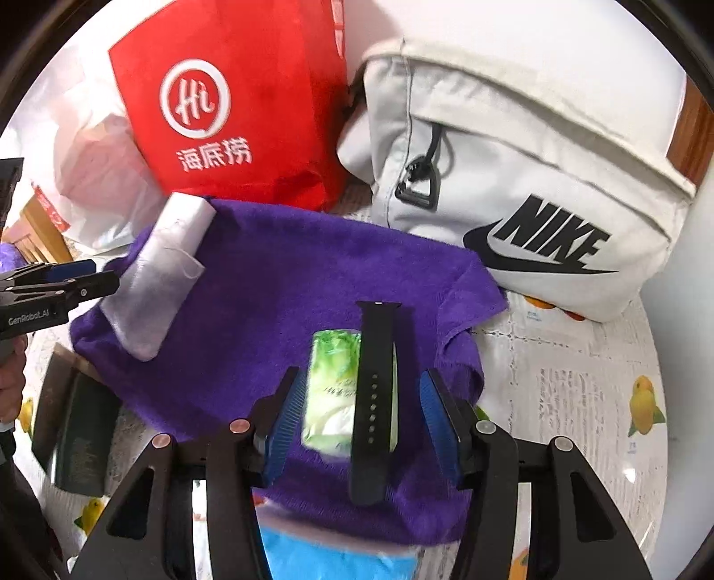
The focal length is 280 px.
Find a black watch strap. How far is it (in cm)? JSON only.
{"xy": [373, 402], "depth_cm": 14.9}
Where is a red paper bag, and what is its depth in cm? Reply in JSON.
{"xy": [232, 103], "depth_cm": 16.8}
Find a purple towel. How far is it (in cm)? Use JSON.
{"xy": [286, 286], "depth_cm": 22.9}
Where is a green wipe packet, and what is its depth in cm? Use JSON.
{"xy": [333, 384], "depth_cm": 15.5}
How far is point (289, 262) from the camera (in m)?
0.242
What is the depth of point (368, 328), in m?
0.181
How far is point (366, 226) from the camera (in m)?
0.223
